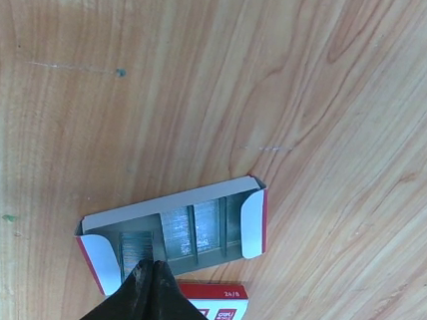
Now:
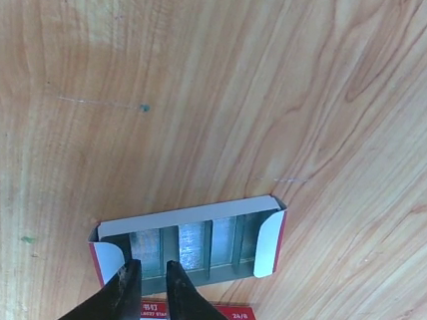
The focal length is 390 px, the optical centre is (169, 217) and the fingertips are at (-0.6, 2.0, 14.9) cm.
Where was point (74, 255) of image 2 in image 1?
[58, 233]
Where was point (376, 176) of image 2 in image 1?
[363, 143]
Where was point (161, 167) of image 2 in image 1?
[141, 137]
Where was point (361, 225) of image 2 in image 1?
[350, 196]
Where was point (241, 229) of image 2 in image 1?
[224, 212]
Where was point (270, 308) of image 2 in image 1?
[263, 286]
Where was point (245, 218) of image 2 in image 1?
[227, 201]
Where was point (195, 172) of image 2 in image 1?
[177, 141]
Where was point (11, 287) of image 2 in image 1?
out of view
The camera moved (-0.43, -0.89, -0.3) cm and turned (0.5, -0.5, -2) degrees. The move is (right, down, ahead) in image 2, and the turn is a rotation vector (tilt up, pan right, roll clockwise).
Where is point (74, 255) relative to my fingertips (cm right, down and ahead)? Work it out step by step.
Match in image 1: (58, 233)
Lens distortion: small
Corrected for the turn = (58, 233) rotated by (-0.5, 0.5, 2) degrees = (61, 233)
Shift in y = 233 - 255 = -22 px
Pixels from centre = 233 - 217 = 16 px
Depth = (focal length · move down - pixels from centre · move ahead) / shift = (390 · (-0.89) - 16 · (-0.3)) / (-22) = (-347.1 - (-4.8)) / (-22) = -342.3 / (-22) = 15.6 cm
Right of the camera = (x - centre x) · depth / focal length = (74 - 169) · 15.6 / 390 = -3.8 cm
Down from the camera = (y - centre y) · depth / focal length = (255 - 217) · 15.6 / 390 = 1.5 cm
Offset = (right, down, depth) - fingertips = (-3.8, 1.5, 15.6) - (-0.6, 2.0, 14.9) = (-3.2, -0.5, 0.7) cm
Between the fingers? maybe
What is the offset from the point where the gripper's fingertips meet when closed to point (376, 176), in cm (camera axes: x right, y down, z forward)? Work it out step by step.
Match in image 1: (363, 143)
Lens distortion: small
Corrected for the turn = (363, 143) rotated by (-0.5, 0.5, 2) degrees = (369, 153)
Shift in y = 153 - 176 = -23 px
Pixels from centre = 153 - 217 = -64 px
Depth = (focal length · move down - pixels from centre · move ahead) / shift = (390 · (-0.89) - (-64) · (-0.3)) / (-23) = (-347.1 - 19.2) / (-23) = -366.3 / (-23) = 15.9 cm
Right of the camera = (x - centre x) · depth / focal length = (376 - 169) · 15.9 / 390 = 8.4 cm
Down from the camera = (y - centre y) · depth / focal length = (176 - 217) · 15.9 / 390 = -1.7 cm
Offset = (right, down, depth) - fingertips = (8.4, -1.7, 15.9) - (-0.6, 2.0, 14.9) = (9.0, -3.7, 1.0) cm
Between the fingers? no
